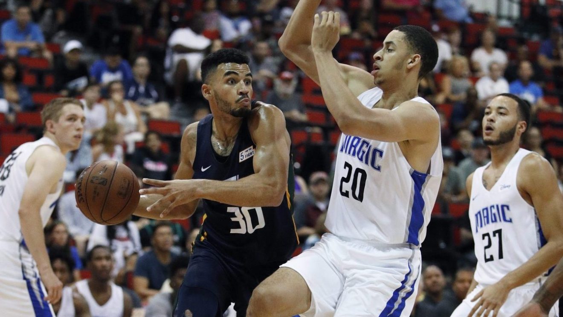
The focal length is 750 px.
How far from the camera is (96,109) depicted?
1034 centimetres

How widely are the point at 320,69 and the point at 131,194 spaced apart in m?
1.32

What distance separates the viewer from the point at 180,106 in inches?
479

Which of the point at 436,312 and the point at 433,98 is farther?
the point at 433,98

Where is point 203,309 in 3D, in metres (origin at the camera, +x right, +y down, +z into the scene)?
(-0.45, 0.87, 4.34)

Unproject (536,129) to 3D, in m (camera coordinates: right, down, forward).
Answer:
(4.23, -0.48, 12.41)

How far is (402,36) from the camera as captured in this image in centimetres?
429

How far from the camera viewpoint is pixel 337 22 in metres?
4.00

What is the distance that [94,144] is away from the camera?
9.70 m

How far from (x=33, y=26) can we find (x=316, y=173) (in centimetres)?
520

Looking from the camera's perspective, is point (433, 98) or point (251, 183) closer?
point (251, 183)

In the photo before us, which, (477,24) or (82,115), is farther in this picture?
(477,24)

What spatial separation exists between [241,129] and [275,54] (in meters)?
8.92

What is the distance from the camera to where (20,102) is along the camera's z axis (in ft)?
34.5

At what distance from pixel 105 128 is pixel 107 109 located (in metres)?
0.98

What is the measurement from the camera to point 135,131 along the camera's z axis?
10.7m

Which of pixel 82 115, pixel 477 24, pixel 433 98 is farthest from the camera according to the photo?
pixel 477 24

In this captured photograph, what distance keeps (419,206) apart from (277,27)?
34.2ft

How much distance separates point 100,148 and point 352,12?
7.94 m

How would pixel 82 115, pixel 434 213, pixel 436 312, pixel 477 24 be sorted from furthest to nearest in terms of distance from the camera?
1. pixel 477 24
2. pixel 434 213
3. pixel 436 312
4. pixel 82 115

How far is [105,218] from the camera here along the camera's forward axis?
14.2 feet

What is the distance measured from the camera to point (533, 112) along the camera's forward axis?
44.8 feet

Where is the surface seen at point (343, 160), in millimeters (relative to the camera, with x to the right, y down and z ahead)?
(352, 13, 4277)
